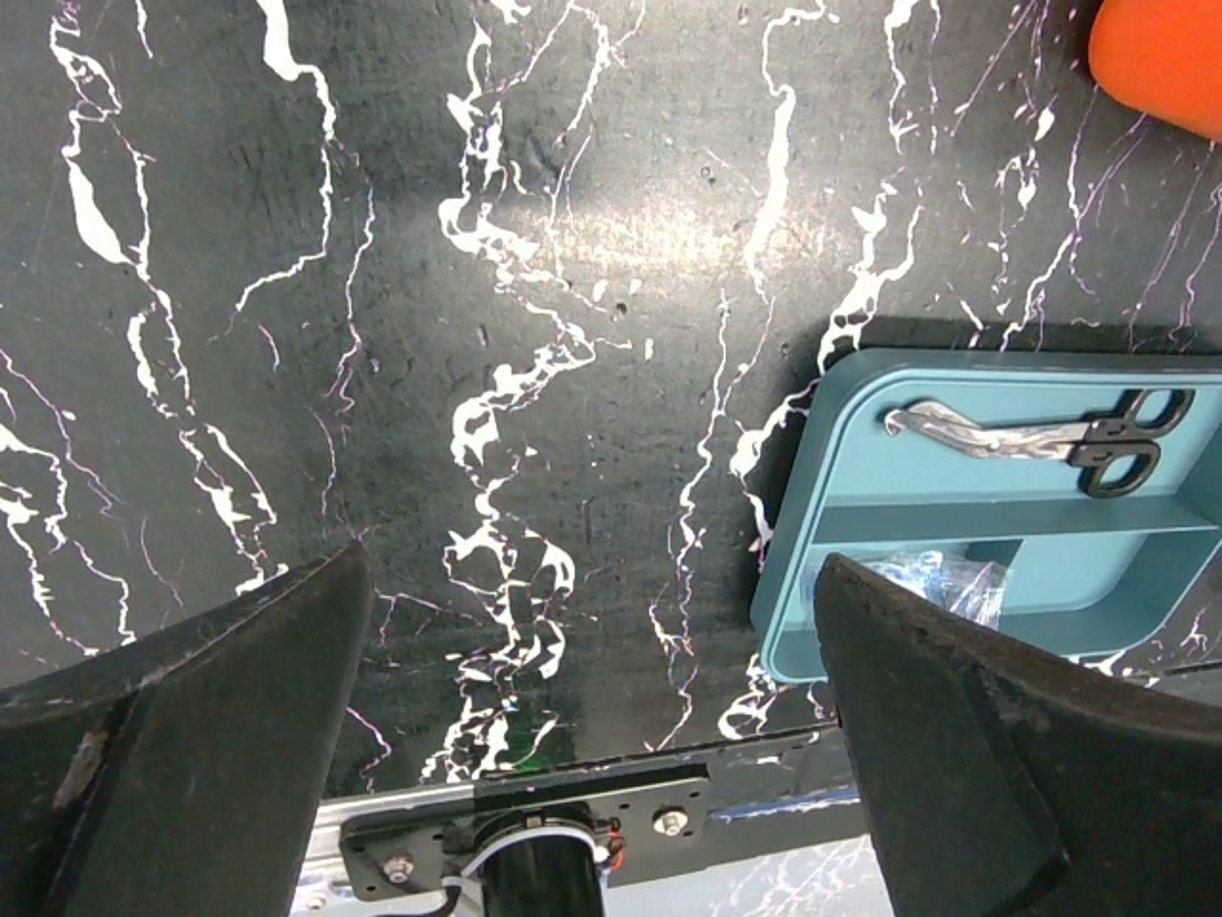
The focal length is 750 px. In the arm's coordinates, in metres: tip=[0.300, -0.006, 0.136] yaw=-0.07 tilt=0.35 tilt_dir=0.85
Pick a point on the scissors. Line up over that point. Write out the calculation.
Scissors: pixel (1100, 440)
Going straight down, the gripper lands at: (516, 321)
Gap right in the image: about 0.244 m
Gap up in the image: about -0.071 m
Image right, in the arm's axes = (cos(yaw), sin(yaw)) = (cos(-0.07), sin(-0.07)) = (0.998, -0.070)
Image up, in the arm's axes = (-sin(yaw), cos(yaw)) = (0.070, 0.998)
Move = gap right * image right + gap up * image up = 0.244 * (0.998, -0.070) + (-0.071) * (0.070, 0.998) = (0.239, -0.088) m
Goal = tip + move = (0.300, -0.006) + (0.239, -0.088) = (0.539, -0.094) m
Length of the move = sqrt(0.239^2 + (-0.088)^2) = 0.255 m
Lined up already (within 0.02 m)? 0.255 >= 0.02, so no
